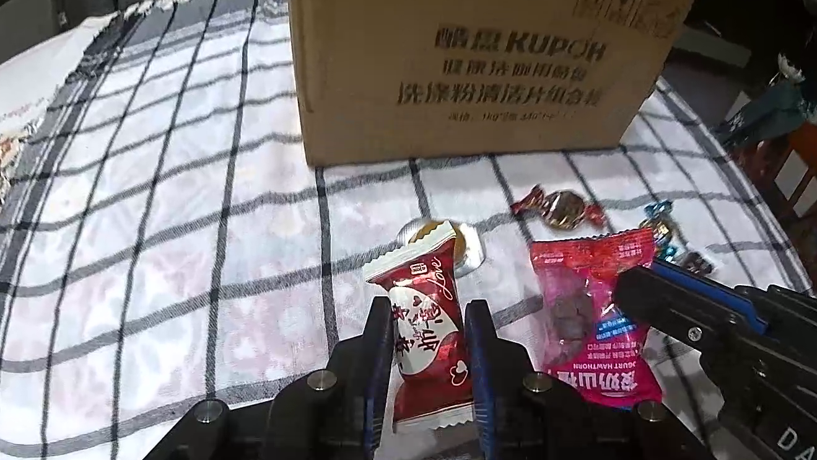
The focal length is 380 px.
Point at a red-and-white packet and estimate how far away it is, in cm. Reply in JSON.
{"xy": [418, 272], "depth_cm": 11.9}
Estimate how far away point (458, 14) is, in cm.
16.0
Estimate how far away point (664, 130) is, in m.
0.31
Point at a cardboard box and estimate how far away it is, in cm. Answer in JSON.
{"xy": [456, 25], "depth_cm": 16.5}
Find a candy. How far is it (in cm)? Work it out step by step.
Position in the image: (562, 210)
Edge pixels: (556, 229), (563, 190)
Size in the image = sqrt((563 - 556)**2 + (229 - 190)**2) = 40 px
Real size ~ 2.3 cm
Depth = focal length * real size / size in the image = 380 * 2.3 / 40 = 21.8 cm
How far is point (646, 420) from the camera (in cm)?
6.2
